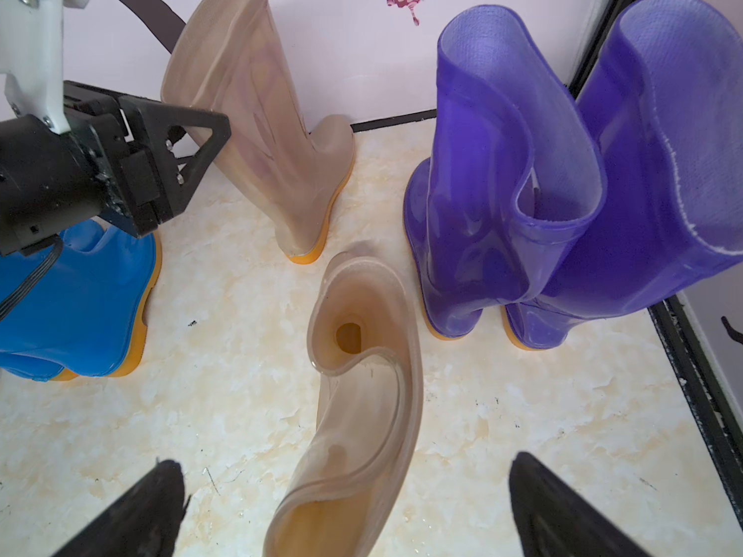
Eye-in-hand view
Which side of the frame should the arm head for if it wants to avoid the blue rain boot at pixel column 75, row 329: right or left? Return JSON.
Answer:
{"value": "right"}
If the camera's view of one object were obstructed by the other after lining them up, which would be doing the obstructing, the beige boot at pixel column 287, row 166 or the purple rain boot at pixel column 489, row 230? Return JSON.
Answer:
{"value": "the purple rain boot"}
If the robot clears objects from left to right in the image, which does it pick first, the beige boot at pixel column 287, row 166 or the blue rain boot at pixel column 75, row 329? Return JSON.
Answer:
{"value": "the blue rain boot"}
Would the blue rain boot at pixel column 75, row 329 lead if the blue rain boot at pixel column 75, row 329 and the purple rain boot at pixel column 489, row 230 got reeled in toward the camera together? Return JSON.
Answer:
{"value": "no"}
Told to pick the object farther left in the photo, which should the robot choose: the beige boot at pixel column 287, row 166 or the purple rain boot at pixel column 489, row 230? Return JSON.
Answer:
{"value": "the beige boot"}
